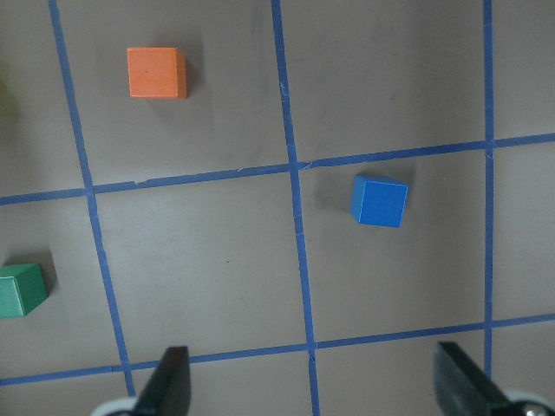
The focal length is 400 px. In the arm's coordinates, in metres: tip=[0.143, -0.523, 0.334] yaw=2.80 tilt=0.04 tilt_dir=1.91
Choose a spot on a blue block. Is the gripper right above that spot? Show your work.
Blue block: pixel (378, 199)
Where the gripper would land: (282, 215)
Offset right in the image ≈ 0.106 m
Offset up in the image ≈ 0.023 m
Image right, in the arm's axes = (cos(yaw), sin(yaw)) = (cos(2.80), sin(2.80)) = (-0.942, 0.335)
Image up, in the arm's axes = (-sin(yaw), cos(yaw)) = (-0.335, -0.942)
Move = offset right · image right + offset up · image up = 0.106 · (-0.942, 0.335) + 0.023 · (-0.335, -0.942) = (-0.108, 0.014) m
Goal = tip + move = (0.143, -0.523) + (-0.108, 0.014) = (0.035, -0.509) m
Length of the move = √((-0.108)² + 0.014²) = 0.109 m
Lined up (within 0.02 m)? 0.109 ≥ 0.02, so no
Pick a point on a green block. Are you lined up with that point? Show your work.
Green block: pixel (22, 283)
Where the gripper would land: (282, 215)
Offset right in the image ≈ -0.305 m
Offset up in the image ≈ -0.068 m
Image right, in the arm's axes = (cos(yaw), sin(yaw)) = (cos(2.80), sin(2.80)) = (-0.942, 0.335)
Image up, in the arm's axes = (-sin(yaw), cos(yaw)) = (-0.335, -0.942)
Move = offset right · image right + offset up · image up = -0.305 · (-0.942, 0.335) + (-0.068) · (-0.335, -0.942) = (0.310, -0.038) m
Goal = tip + move = (0.143, -0.523) + (0.310, -0.038) = (0.453, -0.561) m
Length of the move = √(0.310² + (-0.038)²) = 0.312 m
Lined up (within 0.02 m)? 0.312 ≥ 0.02, so no
